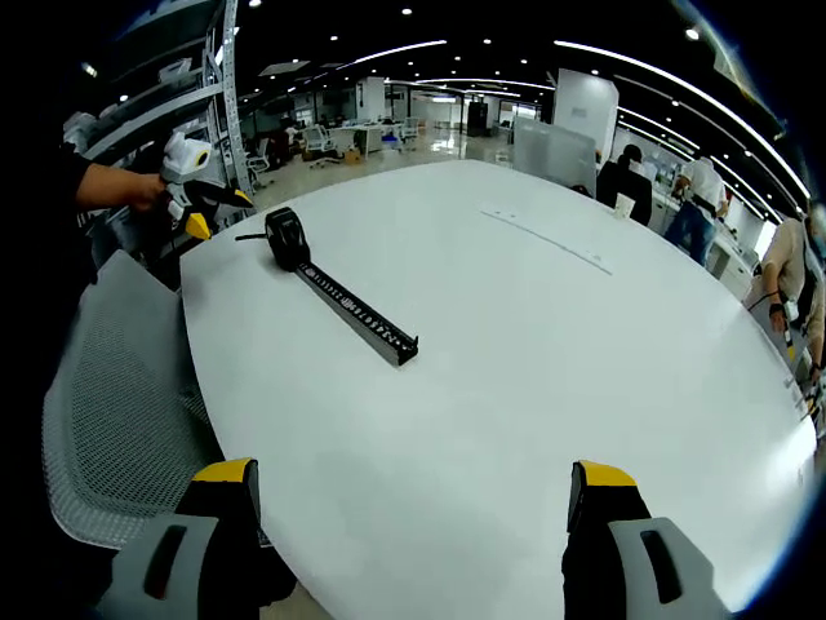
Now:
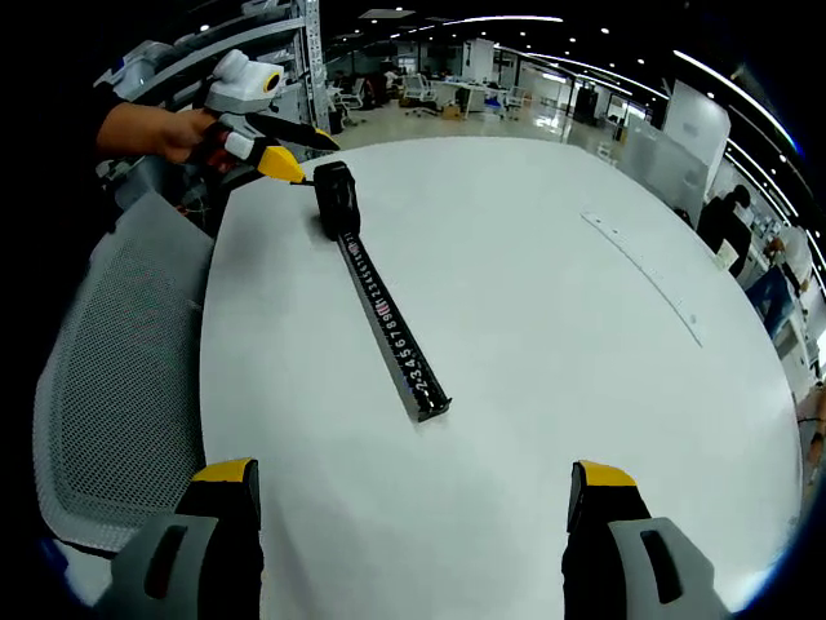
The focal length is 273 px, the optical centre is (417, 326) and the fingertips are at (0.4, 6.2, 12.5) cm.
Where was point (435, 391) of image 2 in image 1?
[404, 339]
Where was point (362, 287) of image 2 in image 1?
[326, 295]
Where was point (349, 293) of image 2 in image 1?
[317, 305]
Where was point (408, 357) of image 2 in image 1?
[377, 326]
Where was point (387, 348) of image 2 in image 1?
[361, 326]
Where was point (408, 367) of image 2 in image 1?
[379, 332]
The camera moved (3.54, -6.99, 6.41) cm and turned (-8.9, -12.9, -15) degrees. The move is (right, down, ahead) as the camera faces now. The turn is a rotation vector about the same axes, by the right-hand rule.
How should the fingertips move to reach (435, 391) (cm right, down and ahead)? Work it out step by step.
Match in image 1: (404, 339)
Lens distortion: small
With the camera's turn undone = (404, 339) rotated by (8.9, 12.9, 15) degrees = (468, 301)
Parallax in y = 301 - 391 = -90 px
Pixels from centre = 301 - 326 = -25 px
Depth = (focal length * move down - pixels from centre * move ahead) / parallax = (273 * (-6.99) - (-25) * 6.41) / (-90) = (-1908.27 - (-160.25)) / (-90) = -1748.02 / (-90) = 19.4 cm
Right of the camera = (x - centre x) * depth / focal length = (435 - 417) * 19.4 / 273 = 1.3 cm
Down from the camera = (y - centre y) * depth / focal length = (391 - 326) * 19.4 / 273 = 4.6 cm
Offset = (right, down, depth) - fingertips = (1.3, 4.6, 19.4) - (0.4, 6.2, 12.5) = (0.9, -1.6, 6.9) cm
If I closed now, would that point be between the fingertips? no
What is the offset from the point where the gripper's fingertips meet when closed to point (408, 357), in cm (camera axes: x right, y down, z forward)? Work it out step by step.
Match in image 1: (377, 326)
Lens distortion: small
With the camera's turn undone = (377, 326) rotated by (8.9, 12.9, 15) degrees = (445, 281)
Parallax in y = 281 - 357 = -76 px
Pixels from centre = 281 - 326 = -45 px
Depth = (focal length * move down - pixels from centre * move ahead) / parallax = (273 * (-6.99) - (-45) * 6.41) / (-76) = (-1908.27 - (-288.45)) / (-76) = -1619.82 / (-76) = 21.3 cm
Right of the camera = (x - centre x) * depth / focal length = (408 - 417) * 21.3 / 273 = -0.7 cm
Down from the camera = (y - centre y) * depth / focal length = (357 - 326) * 21.3 / 273 = 2.4 cm
Offset = (right, down, depth) - fingertips = (-0.7, 2.4, 21.3) - (0.4, 6.2, 12.5) = (-1.1, -3.8, 8.8) cm
If I closed now, would that point be between the fingertips? no
